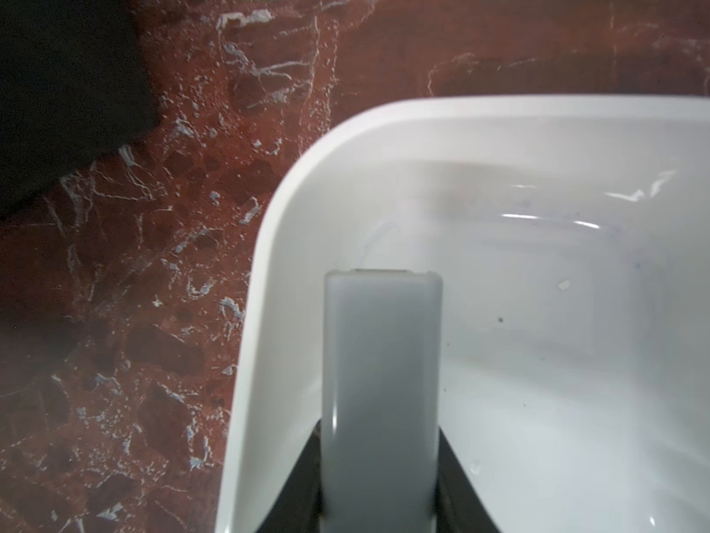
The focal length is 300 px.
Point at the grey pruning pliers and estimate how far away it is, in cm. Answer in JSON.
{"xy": [381, 360], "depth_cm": 6.4}
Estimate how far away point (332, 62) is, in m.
0.171
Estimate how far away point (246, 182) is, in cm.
17.3
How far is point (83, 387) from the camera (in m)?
0.180
